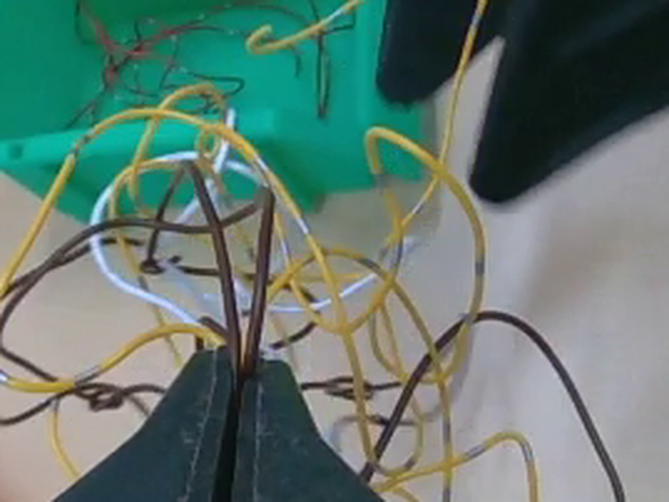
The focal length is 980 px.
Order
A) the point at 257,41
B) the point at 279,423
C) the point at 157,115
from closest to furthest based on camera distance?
the point at 279,423 < the point at 157,115 < the point at 257,41

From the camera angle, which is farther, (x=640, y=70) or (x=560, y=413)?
(x=560, y=413)

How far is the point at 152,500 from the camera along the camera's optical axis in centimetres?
8.8

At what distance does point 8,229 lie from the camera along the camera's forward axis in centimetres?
45.4

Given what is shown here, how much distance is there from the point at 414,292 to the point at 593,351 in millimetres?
71

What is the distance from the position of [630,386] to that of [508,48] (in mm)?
188

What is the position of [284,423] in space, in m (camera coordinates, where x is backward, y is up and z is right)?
(-0.111, -0.020, -0.006)

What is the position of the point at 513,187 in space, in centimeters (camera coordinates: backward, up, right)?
(-20.8, 1.3, 3.8)

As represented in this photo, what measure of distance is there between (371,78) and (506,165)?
6.72 inches

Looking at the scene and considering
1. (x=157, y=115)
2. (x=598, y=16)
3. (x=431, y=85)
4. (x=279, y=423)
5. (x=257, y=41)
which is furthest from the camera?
(x=257, y=41)

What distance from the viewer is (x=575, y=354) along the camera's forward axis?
0.36 meters

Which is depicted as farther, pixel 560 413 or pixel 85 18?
pixel 85 18

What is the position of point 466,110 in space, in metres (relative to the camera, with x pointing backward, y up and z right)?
(-0.401, 0.057, 0.053)

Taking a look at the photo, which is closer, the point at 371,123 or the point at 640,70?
the point at 640,70

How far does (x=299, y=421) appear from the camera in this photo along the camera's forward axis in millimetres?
112

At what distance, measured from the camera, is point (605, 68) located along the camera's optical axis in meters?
0.20

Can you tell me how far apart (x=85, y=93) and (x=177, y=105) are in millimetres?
53

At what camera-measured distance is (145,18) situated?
46.1cm

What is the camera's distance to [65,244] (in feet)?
1.43

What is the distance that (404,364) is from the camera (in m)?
0.37

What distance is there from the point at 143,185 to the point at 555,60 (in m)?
0.23

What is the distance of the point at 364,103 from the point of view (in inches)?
14.34
